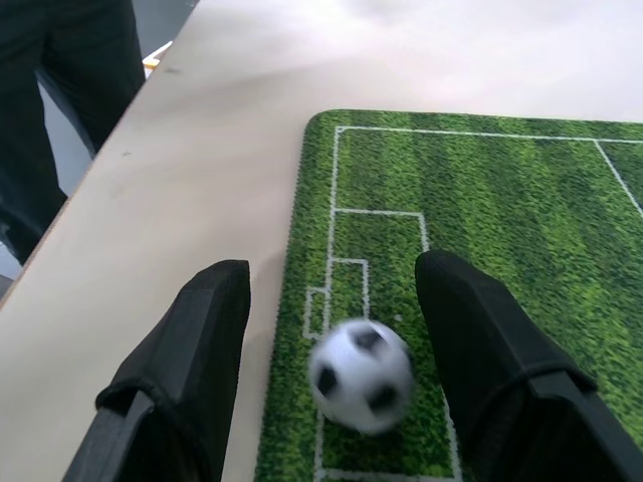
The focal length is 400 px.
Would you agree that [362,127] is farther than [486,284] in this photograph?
Yes

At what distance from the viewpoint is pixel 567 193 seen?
13.7 centimetres

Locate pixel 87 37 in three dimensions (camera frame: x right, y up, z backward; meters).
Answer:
(-0.345, 0.307, -0.592)

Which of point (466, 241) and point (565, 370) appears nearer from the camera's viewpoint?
point (565, 370)

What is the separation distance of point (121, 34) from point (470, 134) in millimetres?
672

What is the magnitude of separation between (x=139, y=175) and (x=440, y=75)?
147 mm

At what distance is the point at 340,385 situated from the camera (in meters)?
0.079

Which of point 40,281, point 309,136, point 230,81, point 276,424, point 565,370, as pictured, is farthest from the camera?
point 230,81

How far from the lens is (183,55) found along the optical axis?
0.713 ft

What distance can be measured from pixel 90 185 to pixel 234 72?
95mm

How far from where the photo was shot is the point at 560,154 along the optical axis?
15.0cm

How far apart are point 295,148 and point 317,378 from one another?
0.101m

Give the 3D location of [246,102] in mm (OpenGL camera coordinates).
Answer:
(-32, 64, -184)

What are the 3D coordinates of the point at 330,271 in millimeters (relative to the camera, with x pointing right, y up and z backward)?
(4, -9, -119)

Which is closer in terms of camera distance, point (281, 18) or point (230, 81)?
point (230, 81)

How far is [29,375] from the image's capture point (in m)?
0.103

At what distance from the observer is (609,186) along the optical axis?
0.139 m

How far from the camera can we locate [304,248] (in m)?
0.125

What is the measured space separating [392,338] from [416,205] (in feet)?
0.206

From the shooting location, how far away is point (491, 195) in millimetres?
137

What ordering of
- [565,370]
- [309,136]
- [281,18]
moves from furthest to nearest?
[281,18]
[309,136]
[565,370]

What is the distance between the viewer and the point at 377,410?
7.9cm

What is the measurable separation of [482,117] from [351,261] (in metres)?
0.096
